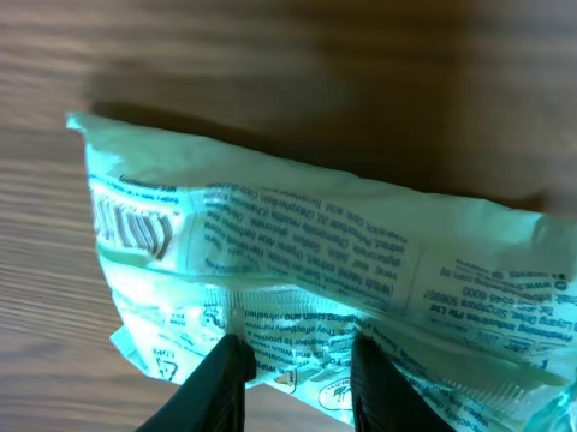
To face the green packet at 291,253 head-on, the hand should translate 0.4 cm left and 2.5 cm up.
The axial distance from the jaws to the green packet at 291,253 is 0.7 cm.
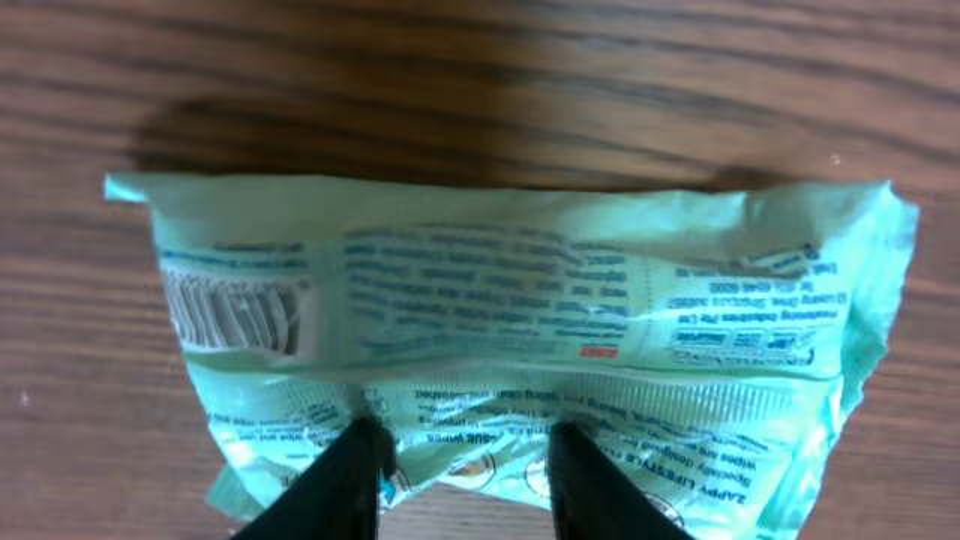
To face the green packet at 477,314 head-on, the hand should translate 0.1 cm right and 2.8 cm up.
